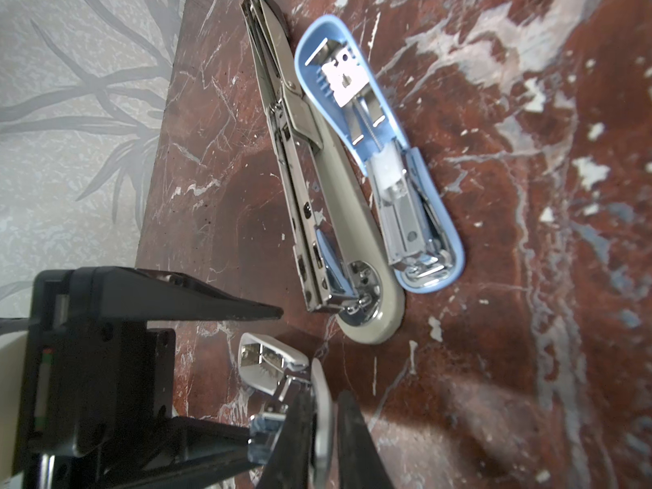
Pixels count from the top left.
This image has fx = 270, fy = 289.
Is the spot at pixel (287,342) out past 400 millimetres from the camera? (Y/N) N
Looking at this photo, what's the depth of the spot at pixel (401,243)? The depth is 105 millimetres.
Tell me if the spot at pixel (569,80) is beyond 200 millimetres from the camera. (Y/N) N
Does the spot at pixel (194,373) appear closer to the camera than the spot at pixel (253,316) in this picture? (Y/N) N
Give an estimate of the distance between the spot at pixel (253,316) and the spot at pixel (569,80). About 147 millimetres, straight-line.
